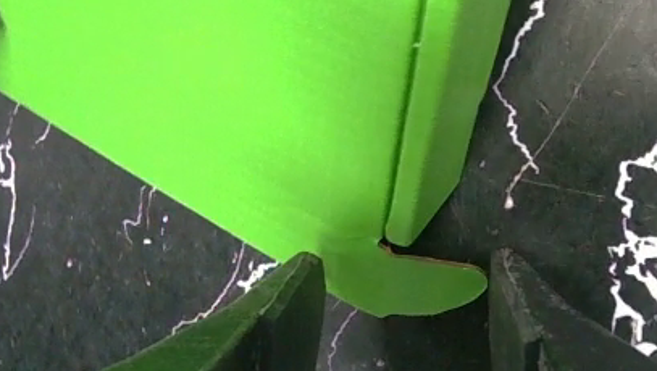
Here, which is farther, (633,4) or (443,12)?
(633,4)

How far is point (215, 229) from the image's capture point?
0.190 meters

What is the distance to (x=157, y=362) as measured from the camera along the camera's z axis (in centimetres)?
9.0

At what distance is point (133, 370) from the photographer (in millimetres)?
88

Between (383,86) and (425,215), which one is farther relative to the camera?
(425,215)

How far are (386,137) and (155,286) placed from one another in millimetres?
101

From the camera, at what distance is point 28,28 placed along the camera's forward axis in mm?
177

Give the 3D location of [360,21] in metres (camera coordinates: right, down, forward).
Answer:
(0.005, -0.026, 0.113)

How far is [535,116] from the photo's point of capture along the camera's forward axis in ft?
0.481

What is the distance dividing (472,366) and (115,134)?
0.337 feet

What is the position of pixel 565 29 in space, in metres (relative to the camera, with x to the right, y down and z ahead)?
(0.050, -0.033, 0.142)

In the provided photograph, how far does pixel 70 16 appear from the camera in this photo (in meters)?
0.163

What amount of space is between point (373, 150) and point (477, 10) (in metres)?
0.033

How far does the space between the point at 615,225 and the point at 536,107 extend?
0.030 m

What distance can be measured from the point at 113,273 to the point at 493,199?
0.112 m

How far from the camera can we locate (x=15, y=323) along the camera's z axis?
8.94 inches

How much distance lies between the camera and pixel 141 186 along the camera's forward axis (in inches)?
7.83

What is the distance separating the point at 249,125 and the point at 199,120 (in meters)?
0.015

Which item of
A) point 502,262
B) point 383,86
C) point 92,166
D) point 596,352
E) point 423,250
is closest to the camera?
point 596,352

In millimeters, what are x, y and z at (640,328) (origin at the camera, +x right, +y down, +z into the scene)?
(66, 30, 140)

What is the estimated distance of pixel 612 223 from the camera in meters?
0.141

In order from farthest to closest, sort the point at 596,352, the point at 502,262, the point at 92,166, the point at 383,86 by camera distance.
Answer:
the point at 92,166
the point at 502,262
the point at 383,86
the point at 596,352

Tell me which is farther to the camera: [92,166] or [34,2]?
[92,166]
